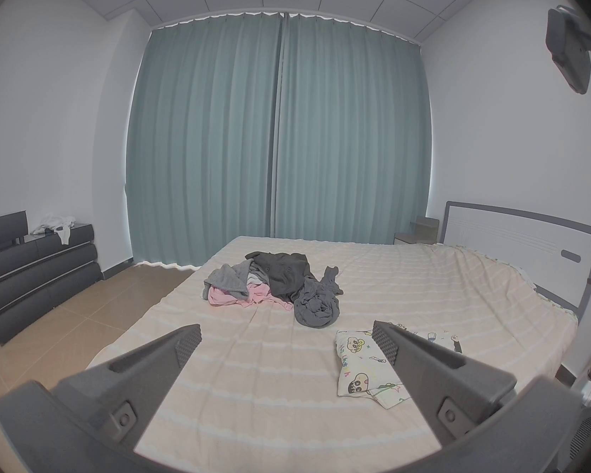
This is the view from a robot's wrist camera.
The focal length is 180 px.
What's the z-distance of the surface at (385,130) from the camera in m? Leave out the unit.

1.62

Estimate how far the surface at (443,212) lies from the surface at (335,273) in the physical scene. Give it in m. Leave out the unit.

1.57

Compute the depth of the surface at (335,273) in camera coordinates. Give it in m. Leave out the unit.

0.88

